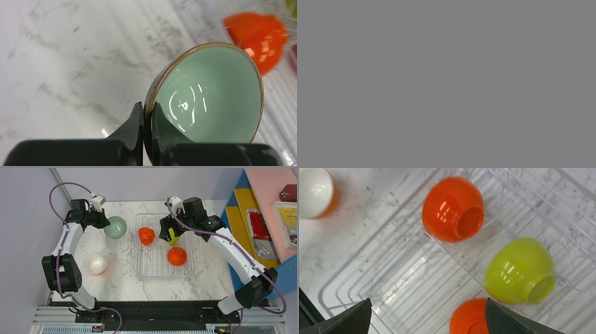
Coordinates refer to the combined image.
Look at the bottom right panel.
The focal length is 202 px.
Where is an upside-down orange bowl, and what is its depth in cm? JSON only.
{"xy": [472, 331], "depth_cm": 31.6}
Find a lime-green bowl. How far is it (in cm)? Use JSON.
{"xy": [519, 271], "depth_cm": 27.5}
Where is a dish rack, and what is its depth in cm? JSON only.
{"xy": [395, 287], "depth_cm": 42.8}
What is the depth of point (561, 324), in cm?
36.4
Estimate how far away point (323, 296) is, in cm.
46.0
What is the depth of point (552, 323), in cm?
36.7
